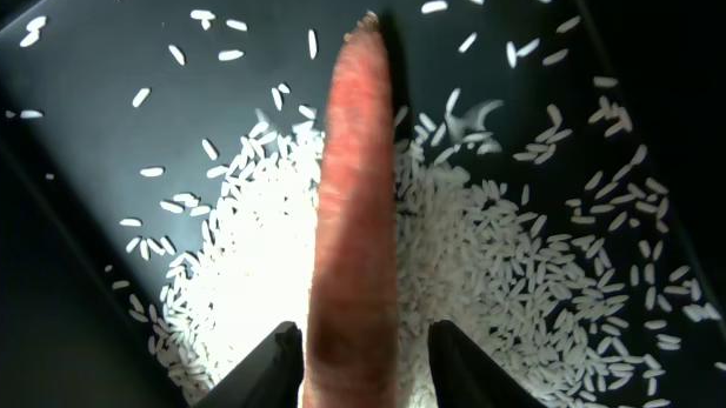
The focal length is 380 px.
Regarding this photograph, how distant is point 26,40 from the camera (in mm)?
111

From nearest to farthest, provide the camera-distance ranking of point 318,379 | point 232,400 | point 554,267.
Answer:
point 232,400 < point 318,379 < point 554,267

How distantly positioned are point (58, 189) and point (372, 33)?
10.8 centimetres

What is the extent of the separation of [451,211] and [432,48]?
4.6cm

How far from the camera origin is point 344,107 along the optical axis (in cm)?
9.7

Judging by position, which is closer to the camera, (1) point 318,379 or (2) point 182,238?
(1) point 318,379

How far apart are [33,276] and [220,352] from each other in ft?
0.197

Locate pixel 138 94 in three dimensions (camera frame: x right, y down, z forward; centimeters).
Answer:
(-6.6, -3.2, 11.2)

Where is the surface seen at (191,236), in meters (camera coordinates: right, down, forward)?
(-0.054, 0.010, 0.120)

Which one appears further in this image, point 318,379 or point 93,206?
point 93,206

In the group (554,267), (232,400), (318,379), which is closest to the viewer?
(232,400)

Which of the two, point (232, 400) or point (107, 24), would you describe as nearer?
point (232, 400)

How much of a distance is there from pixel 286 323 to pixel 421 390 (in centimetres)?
5.4

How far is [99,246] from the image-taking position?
4.79 inches

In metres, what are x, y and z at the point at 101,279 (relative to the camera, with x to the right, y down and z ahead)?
(-0.086, 0.025, 0.124)

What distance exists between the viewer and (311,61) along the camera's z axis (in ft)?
0.353

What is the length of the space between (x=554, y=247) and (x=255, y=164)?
0.305ft

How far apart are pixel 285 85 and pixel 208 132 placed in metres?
0.027

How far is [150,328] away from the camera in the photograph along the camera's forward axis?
12.7 cm

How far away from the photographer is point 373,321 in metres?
0.093

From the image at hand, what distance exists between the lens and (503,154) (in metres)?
0.110

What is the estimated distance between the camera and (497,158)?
0.362 ft

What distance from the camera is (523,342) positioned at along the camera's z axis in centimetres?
12.1
